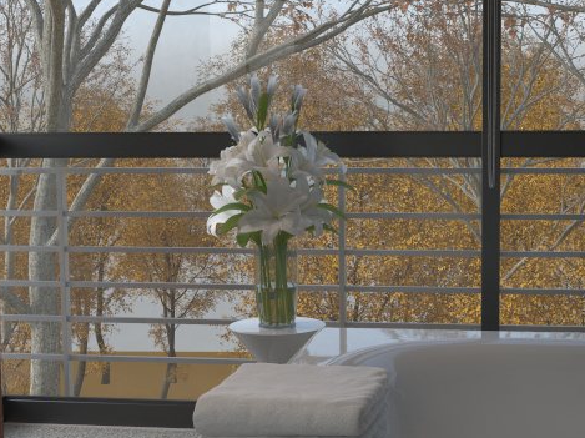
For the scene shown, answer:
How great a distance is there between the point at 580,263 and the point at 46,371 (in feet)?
71.1

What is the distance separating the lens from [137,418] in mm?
4115

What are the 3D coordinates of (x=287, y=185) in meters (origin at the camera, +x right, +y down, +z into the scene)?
(-0.01, -0.10, 3.32)

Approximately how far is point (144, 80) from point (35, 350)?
438 cm

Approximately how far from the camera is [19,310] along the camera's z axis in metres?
17.1

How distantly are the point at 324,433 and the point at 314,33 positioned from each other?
44.3ft

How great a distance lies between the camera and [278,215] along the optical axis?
130 inches

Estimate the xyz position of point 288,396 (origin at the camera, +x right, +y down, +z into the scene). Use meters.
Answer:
(-0.01, 0.32, 2.02)

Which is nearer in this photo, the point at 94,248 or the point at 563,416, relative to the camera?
the point at 563,416

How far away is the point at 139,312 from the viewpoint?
20.3 feet

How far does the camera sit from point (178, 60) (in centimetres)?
610

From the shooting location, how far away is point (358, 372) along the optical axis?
86.2 inches

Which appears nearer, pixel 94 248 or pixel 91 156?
pixel 91 156

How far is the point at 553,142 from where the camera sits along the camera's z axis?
3.71 m

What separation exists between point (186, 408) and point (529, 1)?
1418 cm

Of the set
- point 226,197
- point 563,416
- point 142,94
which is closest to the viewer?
point 563,416

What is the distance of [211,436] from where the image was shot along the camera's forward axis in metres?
2.03

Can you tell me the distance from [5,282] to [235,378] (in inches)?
271

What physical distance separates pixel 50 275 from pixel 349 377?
15.7 metres

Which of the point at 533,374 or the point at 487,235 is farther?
the point at 487,235

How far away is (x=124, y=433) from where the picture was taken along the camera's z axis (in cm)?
403

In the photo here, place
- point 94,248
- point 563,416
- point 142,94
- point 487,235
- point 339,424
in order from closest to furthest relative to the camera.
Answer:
1. point 339,424
2. point 563,416
3. point 487,235
4. point 94,248
5. point 142,94

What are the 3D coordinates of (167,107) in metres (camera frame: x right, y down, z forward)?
(-1.76, -1.58, 15.90)
